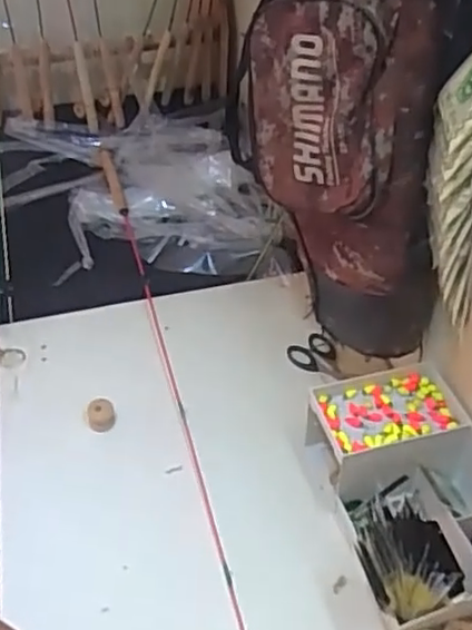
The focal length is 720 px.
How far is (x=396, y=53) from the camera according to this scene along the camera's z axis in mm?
609

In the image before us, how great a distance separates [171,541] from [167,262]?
435 millimetres

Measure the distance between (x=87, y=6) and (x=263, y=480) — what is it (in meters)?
0.849

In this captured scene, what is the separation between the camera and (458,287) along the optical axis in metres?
0.658

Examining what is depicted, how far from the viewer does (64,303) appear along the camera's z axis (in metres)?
1.017

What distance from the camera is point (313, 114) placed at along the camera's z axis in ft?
2.217

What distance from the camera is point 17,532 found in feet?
2.610

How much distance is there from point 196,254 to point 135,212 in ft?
0.460

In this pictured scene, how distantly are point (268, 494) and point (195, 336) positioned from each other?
0.744 ft

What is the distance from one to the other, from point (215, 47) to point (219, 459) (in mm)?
826

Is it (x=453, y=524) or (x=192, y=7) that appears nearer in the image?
(x=453, y=524)

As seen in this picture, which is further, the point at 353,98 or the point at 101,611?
the point at 101,611

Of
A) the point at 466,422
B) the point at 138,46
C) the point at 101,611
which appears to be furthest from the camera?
the point at 138,46

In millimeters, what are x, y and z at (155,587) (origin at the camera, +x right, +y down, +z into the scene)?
(-82, 268, 742)

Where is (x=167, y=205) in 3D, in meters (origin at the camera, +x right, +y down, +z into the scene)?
(-0.109, -0.175, 1.132)

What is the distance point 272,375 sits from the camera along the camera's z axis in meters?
0.966

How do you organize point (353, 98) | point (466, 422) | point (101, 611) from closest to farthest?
point (353, 98)
point (101, 611)
point (466, 422)

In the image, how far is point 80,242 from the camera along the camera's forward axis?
1.113m

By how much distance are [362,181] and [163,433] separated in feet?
1.274

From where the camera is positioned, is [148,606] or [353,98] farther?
[148,606]

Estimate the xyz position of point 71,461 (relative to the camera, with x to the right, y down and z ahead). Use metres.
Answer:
(-0.195, 0.172, 0.861)

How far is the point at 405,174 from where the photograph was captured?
2.242ft

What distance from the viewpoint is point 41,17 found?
4.037ft
